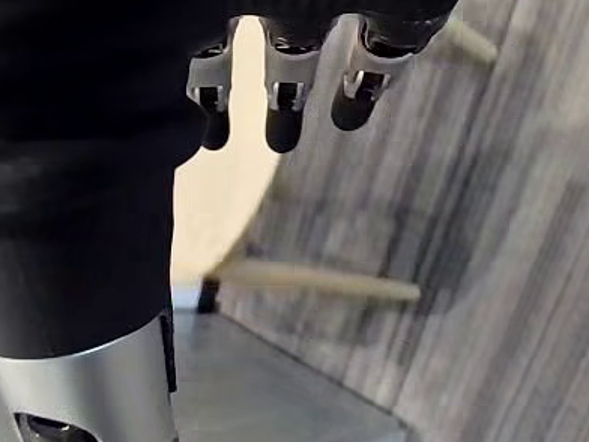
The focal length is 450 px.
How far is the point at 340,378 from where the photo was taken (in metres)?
0.803

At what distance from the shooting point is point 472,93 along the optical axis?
71.9 cm

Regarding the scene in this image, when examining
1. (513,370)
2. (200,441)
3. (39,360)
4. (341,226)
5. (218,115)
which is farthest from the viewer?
(341,226)

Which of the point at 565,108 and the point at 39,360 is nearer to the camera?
the point at 39,360

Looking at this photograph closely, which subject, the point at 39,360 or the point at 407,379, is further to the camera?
the point at 407,379

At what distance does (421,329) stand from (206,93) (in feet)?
2.122

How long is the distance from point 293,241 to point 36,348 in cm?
84.8

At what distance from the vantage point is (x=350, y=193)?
832 millimetres

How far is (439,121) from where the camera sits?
74.6 centimetres

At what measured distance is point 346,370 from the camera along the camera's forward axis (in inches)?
31.30

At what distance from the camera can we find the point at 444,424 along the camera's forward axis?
68.5 centimetres

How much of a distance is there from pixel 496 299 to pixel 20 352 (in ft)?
2.255

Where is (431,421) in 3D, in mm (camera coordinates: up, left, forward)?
(-296, -199, 696)

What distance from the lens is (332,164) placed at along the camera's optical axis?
864mm

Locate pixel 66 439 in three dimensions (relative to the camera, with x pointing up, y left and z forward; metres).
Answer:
(-0.033, 0.033, 0.061)

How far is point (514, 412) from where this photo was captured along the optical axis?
2.076 ft

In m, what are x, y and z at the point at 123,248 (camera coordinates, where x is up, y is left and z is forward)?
(-0.003, 0.022, 0.055)

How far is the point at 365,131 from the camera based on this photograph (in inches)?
32.47

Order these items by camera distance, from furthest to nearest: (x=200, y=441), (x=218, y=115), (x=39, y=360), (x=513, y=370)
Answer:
1. (x=513, y=370)
2. (x=200, y=441)
3. (x=218, y=115)
4. (x=39, y=360)

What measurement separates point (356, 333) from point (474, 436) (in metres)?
0.220

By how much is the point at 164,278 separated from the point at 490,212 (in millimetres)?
678

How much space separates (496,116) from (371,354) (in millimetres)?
395
